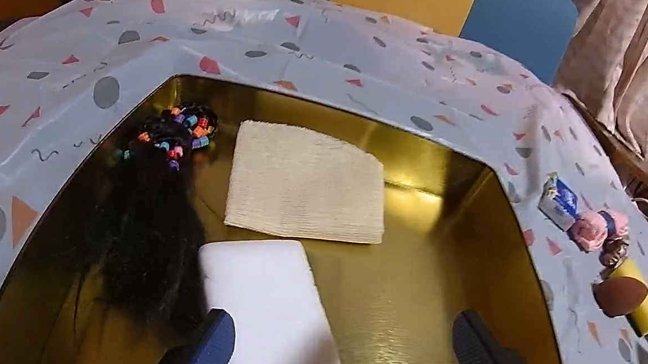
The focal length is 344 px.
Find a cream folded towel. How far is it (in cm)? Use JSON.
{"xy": [307, 187], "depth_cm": 22.3}
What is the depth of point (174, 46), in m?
0.313
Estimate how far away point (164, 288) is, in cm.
14.8
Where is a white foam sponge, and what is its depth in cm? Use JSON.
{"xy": [279, 332], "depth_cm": 15.2}
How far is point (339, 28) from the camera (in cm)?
52.9
